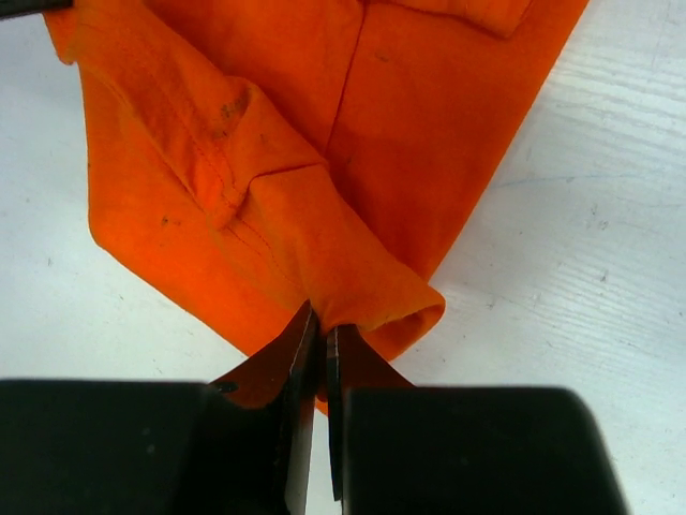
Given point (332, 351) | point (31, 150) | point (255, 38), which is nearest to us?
point (332, 351)

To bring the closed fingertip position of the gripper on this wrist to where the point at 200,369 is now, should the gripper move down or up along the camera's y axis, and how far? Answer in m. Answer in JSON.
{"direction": "down", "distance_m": 0.053}

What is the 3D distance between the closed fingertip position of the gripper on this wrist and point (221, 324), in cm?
10.7

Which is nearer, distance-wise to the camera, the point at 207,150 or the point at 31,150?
the point at 207,150

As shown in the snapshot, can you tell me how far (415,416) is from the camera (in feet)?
0.11

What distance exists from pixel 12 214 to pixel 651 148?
379 millimetres

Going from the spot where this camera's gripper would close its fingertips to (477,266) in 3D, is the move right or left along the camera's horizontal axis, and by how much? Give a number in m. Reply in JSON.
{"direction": "right", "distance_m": 0.067}

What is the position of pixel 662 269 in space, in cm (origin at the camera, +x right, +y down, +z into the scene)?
(12.7, 0.2, 16.5)

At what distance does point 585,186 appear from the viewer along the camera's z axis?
16.5cm

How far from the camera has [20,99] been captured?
0.26m

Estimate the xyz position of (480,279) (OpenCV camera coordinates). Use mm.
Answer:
(63, 7, 192)

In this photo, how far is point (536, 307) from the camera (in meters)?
0.19

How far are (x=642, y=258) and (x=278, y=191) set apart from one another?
14.6 cm

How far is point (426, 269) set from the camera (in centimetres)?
18.9

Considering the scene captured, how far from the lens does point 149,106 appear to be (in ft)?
0.51

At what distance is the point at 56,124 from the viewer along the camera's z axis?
25.5 centimetres

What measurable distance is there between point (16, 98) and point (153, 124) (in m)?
0.17

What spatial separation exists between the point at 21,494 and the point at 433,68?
0.17 meters

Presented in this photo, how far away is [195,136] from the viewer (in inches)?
6.26

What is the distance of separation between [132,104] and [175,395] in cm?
15.4

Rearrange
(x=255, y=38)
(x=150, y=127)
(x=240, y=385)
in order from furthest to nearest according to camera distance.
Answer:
1. (x=255, y=38)
2. (x=150, y=127)
3. (x=240, y=385)

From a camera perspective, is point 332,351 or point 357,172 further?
point 357,172

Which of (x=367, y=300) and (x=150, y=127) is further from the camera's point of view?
(x=150, y=127)

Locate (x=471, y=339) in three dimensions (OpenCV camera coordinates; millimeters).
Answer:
(62, 37, 203)

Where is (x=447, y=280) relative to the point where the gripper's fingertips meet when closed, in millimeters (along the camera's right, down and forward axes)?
(55, -9, 49)

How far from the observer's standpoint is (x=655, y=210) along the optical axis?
0.524ft

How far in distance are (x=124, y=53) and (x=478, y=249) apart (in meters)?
0.16
